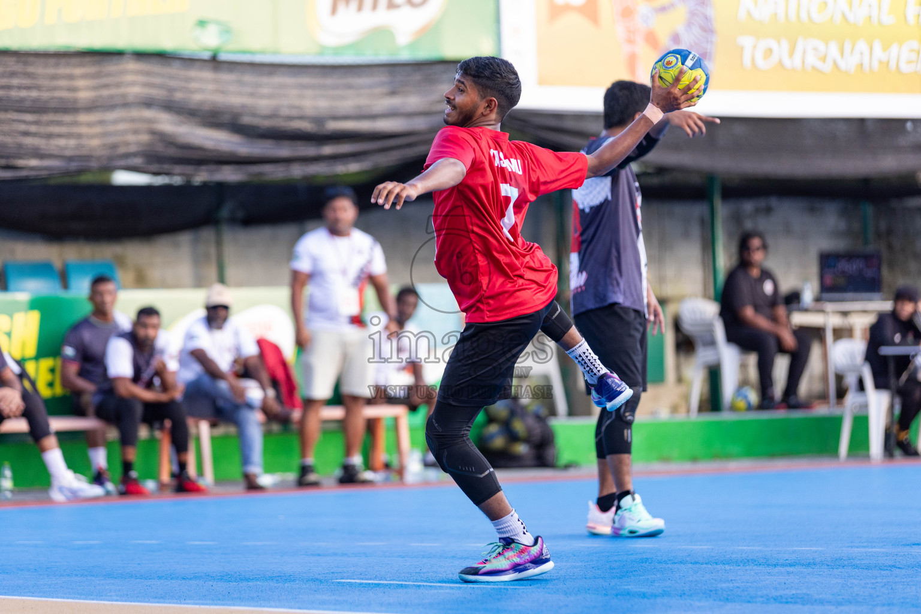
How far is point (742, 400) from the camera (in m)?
22.750
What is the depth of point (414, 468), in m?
18.687
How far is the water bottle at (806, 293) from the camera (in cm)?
2373.4
